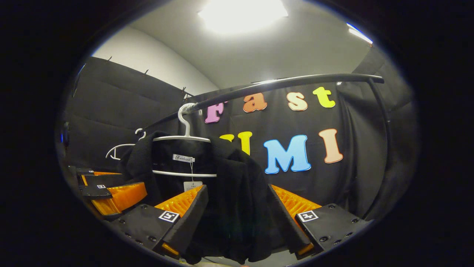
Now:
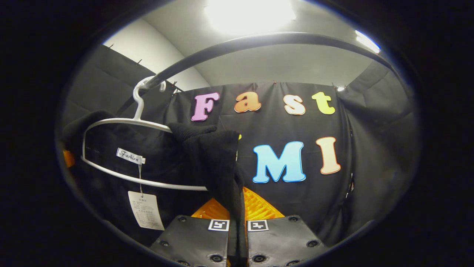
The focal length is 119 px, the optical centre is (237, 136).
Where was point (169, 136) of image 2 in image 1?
[208, 143]
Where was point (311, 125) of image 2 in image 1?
[314, 119]
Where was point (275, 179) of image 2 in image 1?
[284, 169]
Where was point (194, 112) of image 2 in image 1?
[207, 115]
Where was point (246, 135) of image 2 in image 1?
[256, 132]
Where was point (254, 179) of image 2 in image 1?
[266, 171]
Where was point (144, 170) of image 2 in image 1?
[195, 165]
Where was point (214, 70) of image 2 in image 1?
[217, 71]
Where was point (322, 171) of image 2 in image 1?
[326, 160]
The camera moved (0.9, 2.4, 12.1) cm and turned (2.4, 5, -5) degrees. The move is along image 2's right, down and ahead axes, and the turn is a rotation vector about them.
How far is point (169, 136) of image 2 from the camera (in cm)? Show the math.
Same point in image 1: (208, 143)
Lens distortion: too large to triangulate
Depth ≈ 16.0 cm
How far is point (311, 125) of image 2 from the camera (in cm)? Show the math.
Same point in image 1: (314, 119)
Lens distortion: too large to triangulate
Depth ≈ 75.0 cm
